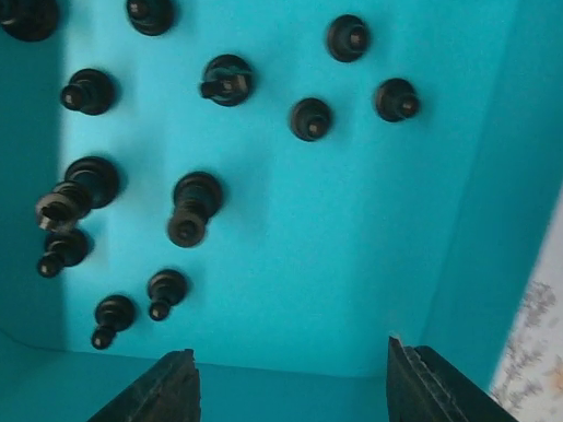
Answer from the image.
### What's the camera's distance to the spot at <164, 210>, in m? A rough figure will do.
about 0.18 m

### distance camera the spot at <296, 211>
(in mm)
about 185 mm

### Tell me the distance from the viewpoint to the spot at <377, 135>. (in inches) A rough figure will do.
about 7 in

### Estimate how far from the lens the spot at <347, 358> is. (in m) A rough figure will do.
about 0.21 m

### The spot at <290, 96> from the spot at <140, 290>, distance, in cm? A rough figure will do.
about 10 cm

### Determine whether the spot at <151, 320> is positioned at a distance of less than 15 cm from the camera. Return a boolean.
false

